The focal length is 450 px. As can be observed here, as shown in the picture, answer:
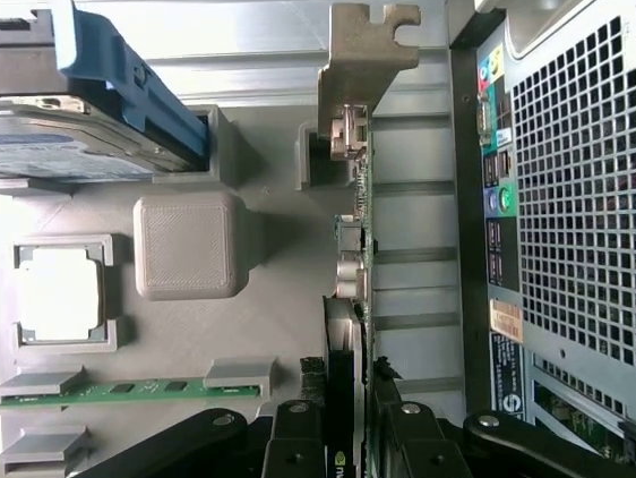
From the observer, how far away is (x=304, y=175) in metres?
0.216

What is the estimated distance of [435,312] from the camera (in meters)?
0.268

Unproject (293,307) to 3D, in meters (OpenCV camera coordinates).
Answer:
(-0.014, 0.040, 0.264)

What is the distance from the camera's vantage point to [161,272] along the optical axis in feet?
0.395

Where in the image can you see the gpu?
(350, 255)

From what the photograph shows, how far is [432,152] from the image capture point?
26.7 cm

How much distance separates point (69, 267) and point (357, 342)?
183 millimetres

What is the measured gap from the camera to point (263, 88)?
26.5 cm

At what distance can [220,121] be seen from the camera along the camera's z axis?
0.738ft

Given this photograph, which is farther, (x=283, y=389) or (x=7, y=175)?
(x=283, y=389)

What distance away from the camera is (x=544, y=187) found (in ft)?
0.615

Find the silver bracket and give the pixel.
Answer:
(361, 56)

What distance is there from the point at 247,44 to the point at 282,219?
0.106m

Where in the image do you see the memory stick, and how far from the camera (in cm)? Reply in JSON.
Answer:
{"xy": [125, 391], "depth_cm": 24.4}

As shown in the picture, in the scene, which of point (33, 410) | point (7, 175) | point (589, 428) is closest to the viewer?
point (589, 428)

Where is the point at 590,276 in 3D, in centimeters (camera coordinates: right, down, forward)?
(10.0, 1.4, 16.1)

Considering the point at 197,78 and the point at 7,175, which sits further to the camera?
the point at 197,78

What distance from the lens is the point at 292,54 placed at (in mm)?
265

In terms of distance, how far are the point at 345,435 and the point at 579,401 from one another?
111 mm

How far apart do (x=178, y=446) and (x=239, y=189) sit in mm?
187

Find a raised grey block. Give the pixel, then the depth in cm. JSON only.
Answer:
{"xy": [189, 247], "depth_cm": 12.0}
